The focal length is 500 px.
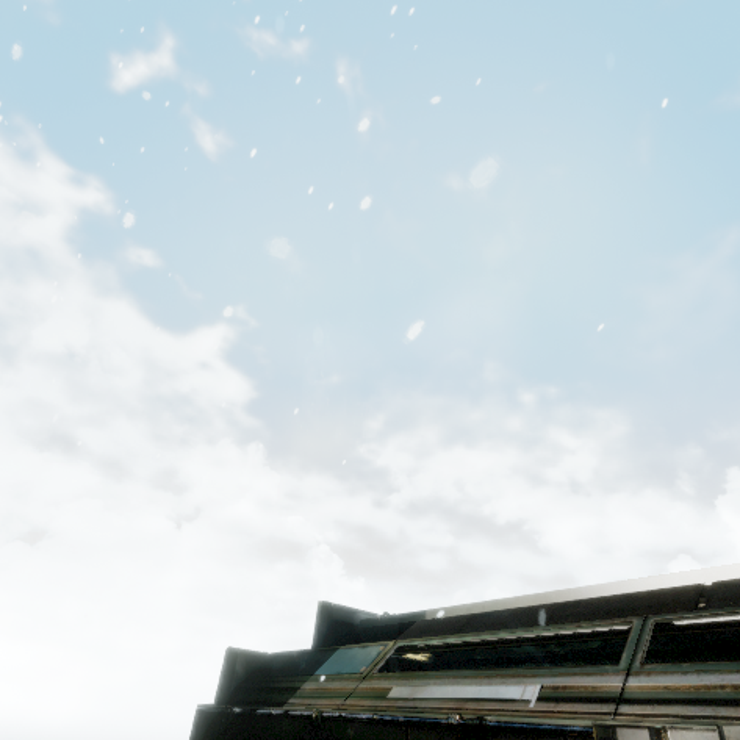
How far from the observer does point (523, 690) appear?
4485 millimetres

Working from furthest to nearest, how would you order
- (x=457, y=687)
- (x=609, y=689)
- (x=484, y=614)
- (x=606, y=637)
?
(x=484, y=614) → (x=606, y=637) → (x=457, y=687) → (x=609, y=689)

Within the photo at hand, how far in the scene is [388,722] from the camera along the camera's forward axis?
16.2ft

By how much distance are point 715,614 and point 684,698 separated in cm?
98

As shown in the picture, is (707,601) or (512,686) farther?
(707,601)

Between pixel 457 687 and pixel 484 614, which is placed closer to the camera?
pixel 457 687

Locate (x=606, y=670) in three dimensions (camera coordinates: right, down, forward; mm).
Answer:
(2075, 2673, 4174)

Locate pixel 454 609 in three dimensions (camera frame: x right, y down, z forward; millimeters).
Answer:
(1552, 4433, 8798)

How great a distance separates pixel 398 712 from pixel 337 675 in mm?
2036

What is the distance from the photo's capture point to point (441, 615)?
8.95 metres

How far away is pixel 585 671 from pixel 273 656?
21.7ft

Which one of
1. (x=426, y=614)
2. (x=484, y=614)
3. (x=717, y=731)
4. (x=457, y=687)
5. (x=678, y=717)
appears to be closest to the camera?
(x=717, y=731)

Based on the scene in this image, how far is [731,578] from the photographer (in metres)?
5.76

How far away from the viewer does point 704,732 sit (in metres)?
3.11

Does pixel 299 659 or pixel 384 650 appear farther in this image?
pixel 299 659

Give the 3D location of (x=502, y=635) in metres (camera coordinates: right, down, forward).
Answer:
(1.56, 3.16, 5.62)

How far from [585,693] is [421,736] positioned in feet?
5.30

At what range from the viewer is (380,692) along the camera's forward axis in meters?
5.83

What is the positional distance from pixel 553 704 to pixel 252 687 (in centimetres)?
587

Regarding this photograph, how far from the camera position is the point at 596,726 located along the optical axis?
11.5 feet

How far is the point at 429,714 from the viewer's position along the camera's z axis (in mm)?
4840

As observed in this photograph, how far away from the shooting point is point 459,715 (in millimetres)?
4359

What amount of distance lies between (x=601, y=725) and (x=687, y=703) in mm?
632
